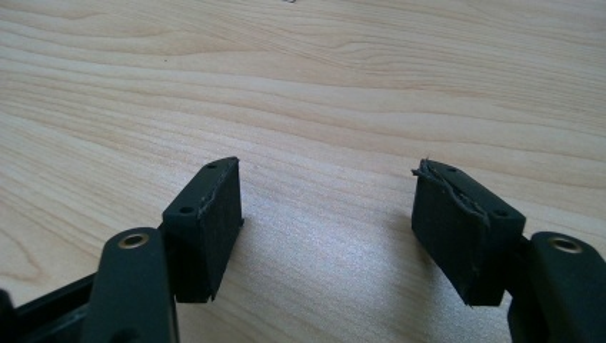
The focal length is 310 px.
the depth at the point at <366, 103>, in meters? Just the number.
0.141
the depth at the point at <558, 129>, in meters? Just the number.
0.133
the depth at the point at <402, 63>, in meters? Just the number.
0.159
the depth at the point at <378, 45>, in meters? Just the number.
0.169
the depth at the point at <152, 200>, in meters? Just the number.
0.110
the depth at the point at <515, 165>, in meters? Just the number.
0.121
